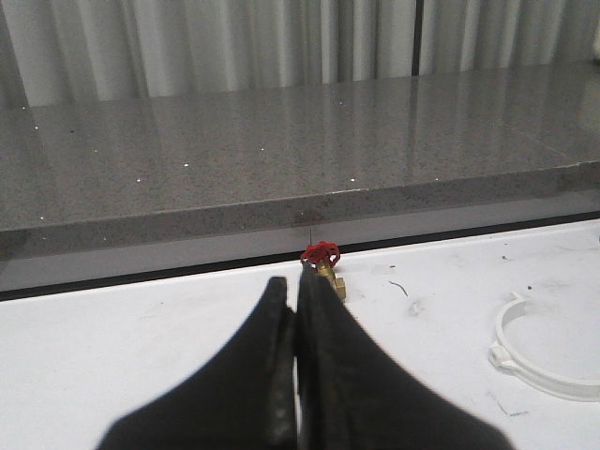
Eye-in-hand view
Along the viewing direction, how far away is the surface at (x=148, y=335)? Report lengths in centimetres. 50.9 centimetres.
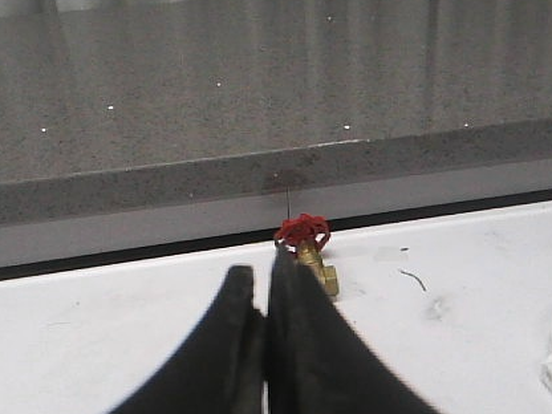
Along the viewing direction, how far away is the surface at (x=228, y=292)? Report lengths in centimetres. 11.3 centimetres.
